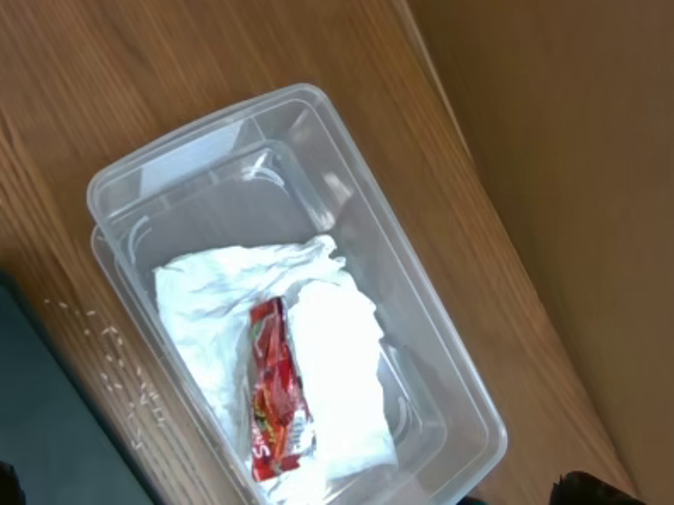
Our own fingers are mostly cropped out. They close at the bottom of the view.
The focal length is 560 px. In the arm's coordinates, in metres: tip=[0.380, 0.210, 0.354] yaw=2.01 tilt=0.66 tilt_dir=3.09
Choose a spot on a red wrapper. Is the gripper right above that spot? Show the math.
Red wrapper: pixel (281, 424)
Where the gripper would land: (128, 390)
Offset right in the image ≈ 0.107 m
Offset up in the image ≈ -0.022 m
Image right, in the arm's axes = (cos(yaw), sin(yaw)) = (cos(2.01), sin(2.01)) = (-0.425, 0.905)
Image up, in the arm's axes = (-sin(yaw), cos(yaw)) = (-0.905, -0.425)
Move = offset right × image right + offset up × image up = 0.107 × (-0.425, 0.905) + (-0.022) × (-0.905, -0.425) = (-0.026, 0.106) m
New position = tip + move = (0.380, 0.210) + (-0.026, 0.106) = (0.354, 0.316) m
Distance to move = √((-0.026)² + 0.106²) = 0.109 m
Lined up (within 0.02 m)? 0.109 ≥ 0.02, so no
